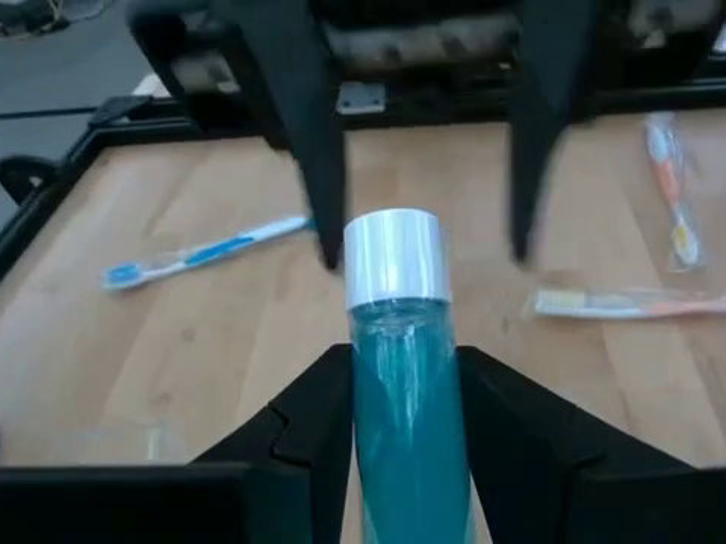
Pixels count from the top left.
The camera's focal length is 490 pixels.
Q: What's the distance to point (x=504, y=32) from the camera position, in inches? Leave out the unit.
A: 6.1
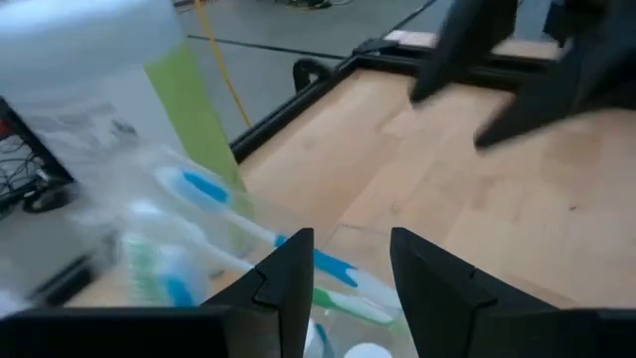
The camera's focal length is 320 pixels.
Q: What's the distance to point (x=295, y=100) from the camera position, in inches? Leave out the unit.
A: 18.4
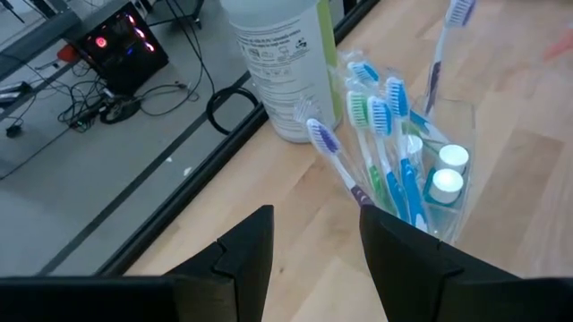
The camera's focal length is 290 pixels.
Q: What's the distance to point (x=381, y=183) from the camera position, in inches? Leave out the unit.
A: 9.6
